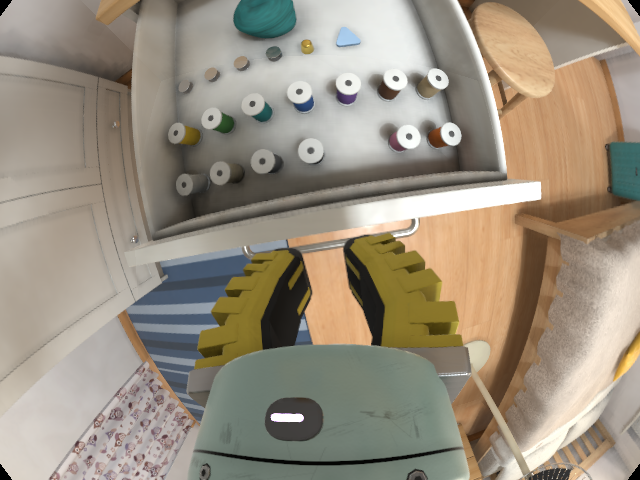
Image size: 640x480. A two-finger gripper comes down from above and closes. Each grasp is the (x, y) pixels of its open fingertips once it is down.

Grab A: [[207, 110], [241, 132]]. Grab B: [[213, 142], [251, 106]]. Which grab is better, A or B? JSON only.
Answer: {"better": "A", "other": "blocked"}

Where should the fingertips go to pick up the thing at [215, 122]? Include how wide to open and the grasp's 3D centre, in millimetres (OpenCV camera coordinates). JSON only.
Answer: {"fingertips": [[214, 139], [230, 106]], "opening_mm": 49, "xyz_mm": [-127, -152, 261]}

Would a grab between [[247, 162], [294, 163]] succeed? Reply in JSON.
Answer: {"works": true}

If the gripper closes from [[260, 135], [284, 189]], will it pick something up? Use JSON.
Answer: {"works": false, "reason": "blocked"}

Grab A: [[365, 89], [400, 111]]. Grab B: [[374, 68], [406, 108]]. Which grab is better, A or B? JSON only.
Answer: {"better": "B", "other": "slips"}

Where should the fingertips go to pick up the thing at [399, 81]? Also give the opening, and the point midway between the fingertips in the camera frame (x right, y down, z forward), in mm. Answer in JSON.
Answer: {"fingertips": [[372, 78], [407, 99]], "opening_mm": 50, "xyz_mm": [86, -186, 238]}

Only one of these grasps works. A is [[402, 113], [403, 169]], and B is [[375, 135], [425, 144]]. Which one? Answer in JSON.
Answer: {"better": "B", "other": "blocked"}

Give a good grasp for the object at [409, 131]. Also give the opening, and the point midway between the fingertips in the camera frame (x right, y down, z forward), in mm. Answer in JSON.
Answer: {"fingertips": [[397, 119], [403, 162]], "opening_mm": 54, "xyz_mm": [97, -120, 256]}

